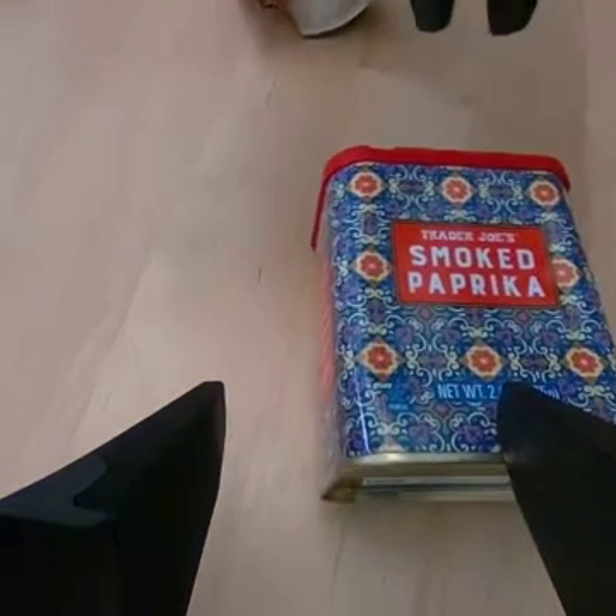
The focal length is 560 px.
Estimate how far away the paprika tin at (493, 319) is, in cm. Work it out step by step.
Physical span ≈ 6.5 cm
Opposite edges: (328, 327), (604, 314)
Span in the image = √((604 − 328)² + (327 − 314)²) = 276 px
Depth = focal length × physical span ÷ span in the image = 560 × 6.5 ÷ 276 = 13.2 cm
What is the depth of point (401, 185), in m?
0.139
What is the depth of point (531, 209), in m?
0.140
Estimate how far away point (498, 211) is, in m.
0.138
